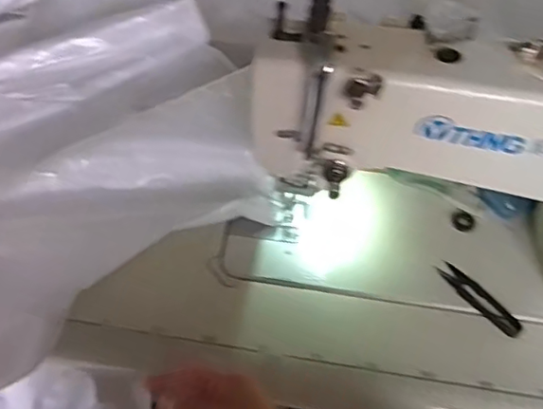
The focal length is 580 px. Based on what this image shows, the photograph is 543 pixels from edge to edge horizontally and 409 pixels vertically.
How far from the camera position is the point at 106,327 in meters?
0.552

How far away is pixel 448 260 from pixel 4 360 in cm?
46.1

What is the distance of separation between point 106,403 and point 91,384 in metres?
0.069

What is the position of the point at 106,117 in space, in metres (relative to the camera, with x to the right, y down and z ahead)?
(-0.194, -0.103, 0.681)

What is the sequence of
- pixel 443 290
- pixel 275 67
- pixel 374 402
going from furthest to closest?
pixel 443 290, pixel 374 402, pixel 275 67

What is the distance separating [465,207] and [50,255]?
452 millimetres

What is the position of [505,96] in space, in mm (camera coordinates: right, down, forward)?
(175, -81, 456)

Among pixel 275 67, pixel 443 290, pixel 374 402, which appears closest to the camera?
pixel 275 67

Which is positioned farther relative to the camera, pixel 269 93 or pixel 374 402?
pixel 374 402

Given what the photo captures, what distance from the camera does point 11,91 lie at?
0.681 metres

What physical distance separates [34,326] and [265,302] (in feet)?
0.738

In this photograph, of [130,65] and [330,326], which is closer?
[330,326]

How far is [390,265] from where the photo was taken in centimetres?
62.2

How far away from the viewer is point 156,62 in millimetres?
737

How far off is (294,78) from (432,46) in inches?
4.50

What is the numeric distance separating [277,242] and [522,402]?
0.274 m

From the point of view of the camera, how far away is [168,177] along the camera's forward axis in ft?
2.040

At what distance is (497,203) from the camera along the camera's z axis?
2.185 ft

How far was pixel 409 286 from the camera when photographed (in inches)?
23.75

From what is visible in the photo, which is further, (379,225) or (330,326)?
(379,225)

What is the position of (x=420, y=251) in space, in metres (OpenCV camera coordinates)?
(0.160, 0.051, 0.639)

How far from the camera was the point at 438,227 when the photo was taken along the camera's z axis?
2.172 ft

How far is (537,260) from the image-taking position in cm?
62.4
